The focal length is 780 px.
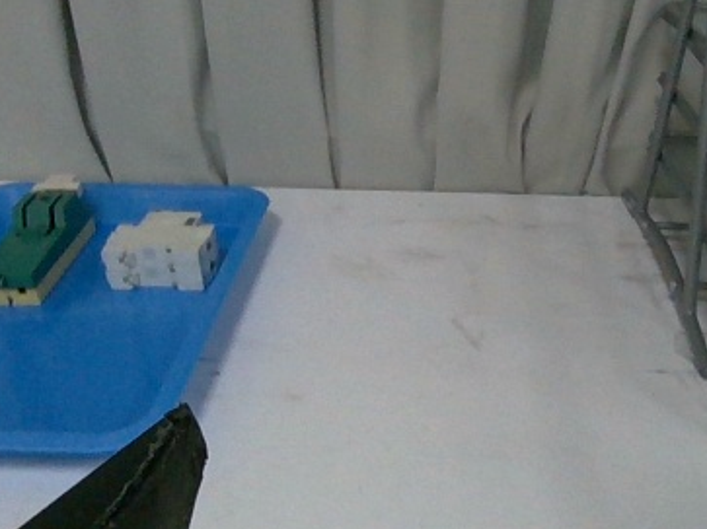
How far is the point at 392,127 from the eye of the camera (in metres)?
0.709

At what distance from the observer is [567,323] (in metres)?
0.560

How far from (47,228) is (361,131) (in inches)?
11.13

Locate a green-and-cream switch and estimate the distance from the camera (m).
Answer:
[32, 242], 0.670 m

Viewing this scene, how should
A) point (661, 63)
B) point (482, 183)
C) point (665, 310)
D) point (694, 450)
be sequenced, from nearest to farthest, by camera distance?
point (694, 450), point (665, 310), point (661, 63), point (482, 183)

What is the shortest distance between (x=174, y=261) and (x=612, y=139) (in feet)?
1.313

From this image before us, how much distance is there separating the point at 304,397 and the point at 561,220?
0.318m

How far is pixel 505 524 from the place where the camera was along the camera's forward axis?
0.409 metres

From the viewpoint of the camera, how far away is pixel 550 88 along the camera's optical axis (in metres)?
0.670

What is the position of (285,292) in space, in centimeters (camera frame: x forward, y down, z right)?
(61.0, 2.2, -5.1)

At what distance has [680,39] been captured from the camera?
0.565 meters

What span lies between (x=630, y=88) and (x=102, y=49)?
462 millimetres

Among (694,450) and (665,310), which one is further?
(665,310)

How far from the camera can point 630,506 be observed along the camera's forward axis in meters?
0.414

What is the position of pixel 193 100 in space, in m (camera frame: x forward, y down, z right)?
(0.712, -0.147, -0.141)

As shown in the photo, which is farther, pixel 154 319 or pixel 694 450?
pixel 154 319

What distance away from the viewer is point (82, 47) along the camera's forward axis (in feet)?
2.287

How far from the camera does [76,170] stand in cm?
77.6
